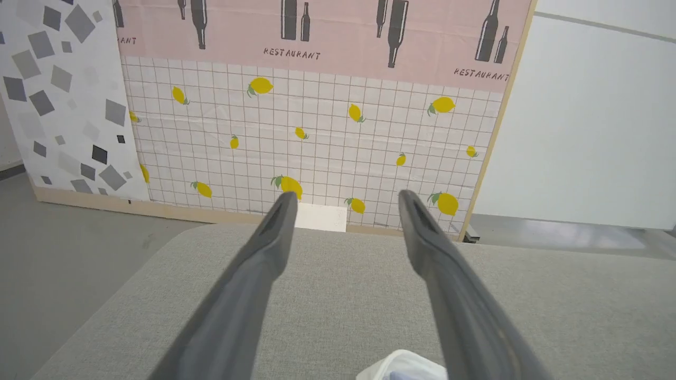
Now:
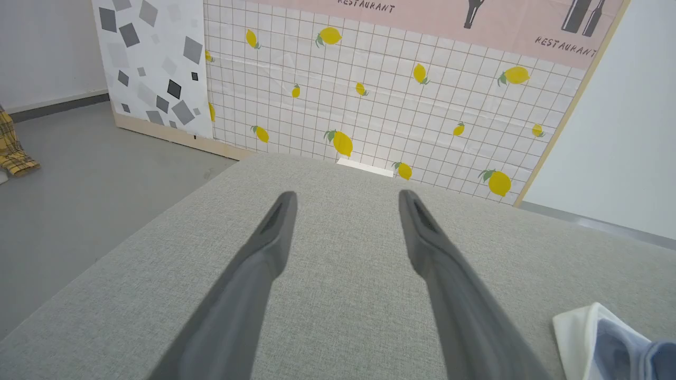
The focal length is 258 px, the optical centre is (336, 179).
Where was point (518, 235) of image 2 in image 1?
hidden
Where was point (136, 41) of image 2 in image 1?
[50, 109]
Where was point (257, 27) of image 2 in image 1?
[184, 83]
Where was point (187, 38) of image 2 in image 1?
[107, 100]
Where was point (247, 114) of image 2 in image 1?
[185, 171]
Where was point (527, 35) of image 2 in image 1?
[445, 68]
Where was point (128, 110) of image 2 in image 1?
[49, 181]
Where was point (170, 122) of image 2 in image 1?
[99, 190]
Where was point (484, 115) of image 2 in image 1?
[421, 144]
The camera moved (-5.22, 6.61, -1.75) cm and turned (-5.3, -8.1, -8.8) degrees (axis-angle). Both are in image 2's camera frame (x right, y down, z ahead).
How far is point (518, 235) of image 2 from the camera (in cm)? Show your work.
Same point in image 1: hidden, so can't triangulate
Depth by eye ≈ 37.1 cm
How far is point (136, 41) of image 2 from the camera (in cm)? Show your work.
Same point in image 1: (50, 109)
Lens distortion: too large to triangulate
Depth by eye ≈ 101.4 cm
